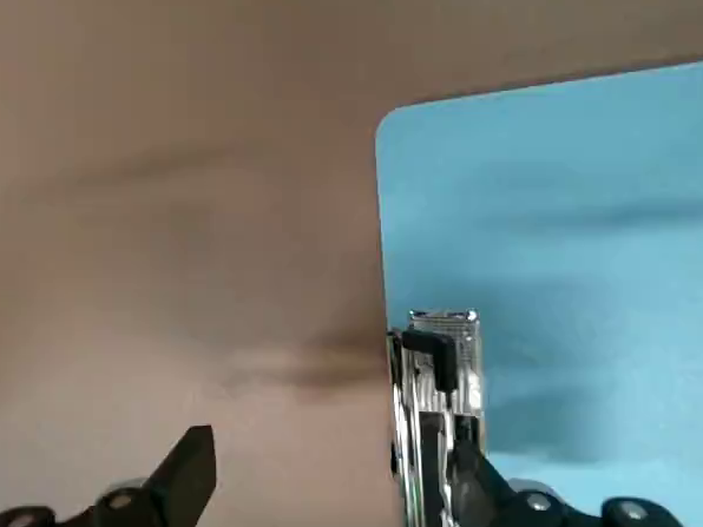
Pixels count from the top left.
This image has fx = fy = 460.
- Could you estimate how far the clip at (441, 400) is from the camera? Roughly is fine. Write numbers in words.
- one hundred forty-four millimetres
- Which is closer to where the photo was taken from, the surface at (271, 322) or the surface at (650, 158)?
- the surface at (650, 158)
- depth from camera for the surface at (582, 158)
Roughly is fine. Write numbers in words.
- one hundred twenty-six millimetres
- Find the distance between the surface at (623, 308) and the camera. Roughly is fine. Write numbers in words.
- one hundred twenty-seven millimetres
